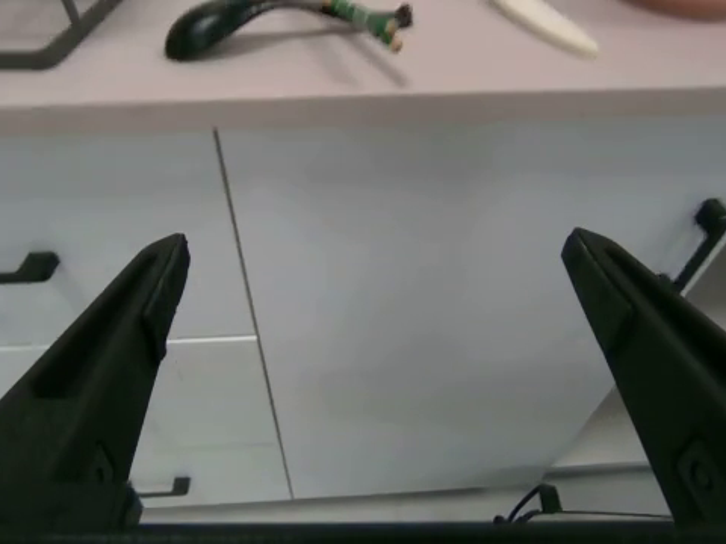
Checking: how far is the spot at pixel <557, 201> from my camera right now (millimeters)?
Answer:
approximately 361 mm
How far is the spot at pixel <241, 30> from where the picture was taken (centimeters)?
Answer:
approximately 33.6 cm
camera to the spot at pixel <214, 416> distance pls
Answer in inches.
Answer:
approximately 20.9 in
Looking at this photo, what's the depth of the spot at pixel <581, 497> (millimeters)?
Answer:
approximately 854 mm
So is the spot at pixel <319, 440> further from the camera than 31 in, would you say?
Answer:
nope
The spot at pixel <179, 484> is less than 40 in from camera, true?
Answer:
yep
